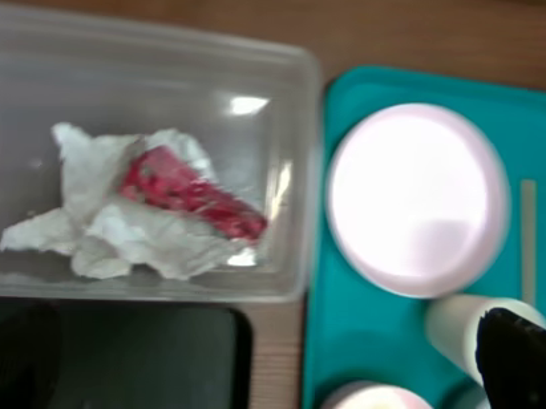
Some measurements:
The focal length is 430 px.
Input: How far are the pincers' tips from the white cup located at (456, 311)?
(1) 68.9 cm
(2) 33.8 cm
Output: (2) 33.8 cm
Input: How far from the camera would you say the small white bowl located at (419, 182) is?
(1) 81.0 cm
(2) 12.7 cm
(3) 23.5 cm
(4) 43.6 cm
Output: (4) 43.6 cm
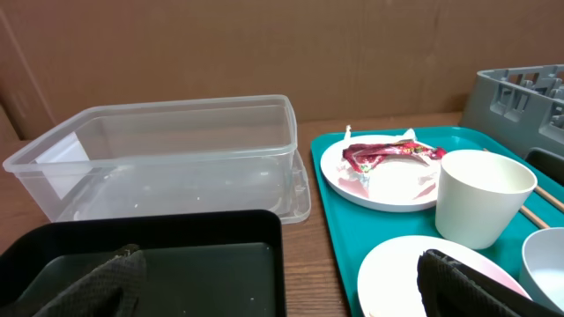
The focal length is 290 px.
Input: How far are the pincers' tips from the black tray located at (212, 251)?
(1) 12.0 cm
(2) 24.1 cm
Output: (2) 24.1 cm
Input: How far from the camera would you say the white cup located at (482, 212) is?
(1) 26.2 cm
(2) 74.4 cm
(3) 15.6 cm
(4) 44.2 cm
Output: (1) 26.2 cm
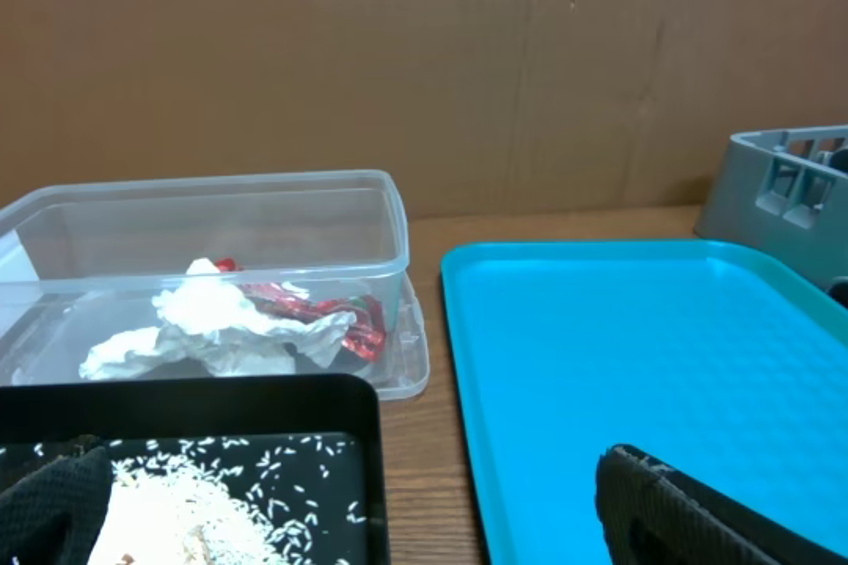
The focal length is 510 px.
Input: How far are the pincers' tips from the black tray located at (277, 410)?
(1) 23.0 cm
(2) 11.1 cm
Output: (1) 23.0 cm
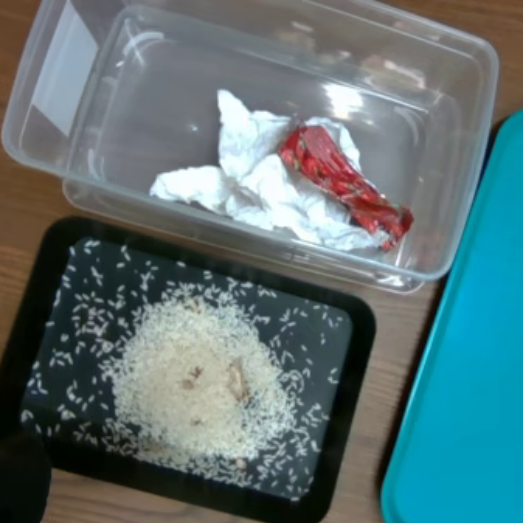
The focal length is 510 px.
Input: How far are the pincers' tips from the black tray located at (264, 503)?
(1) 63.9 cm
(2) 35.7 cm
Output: (2) 35.7 cm
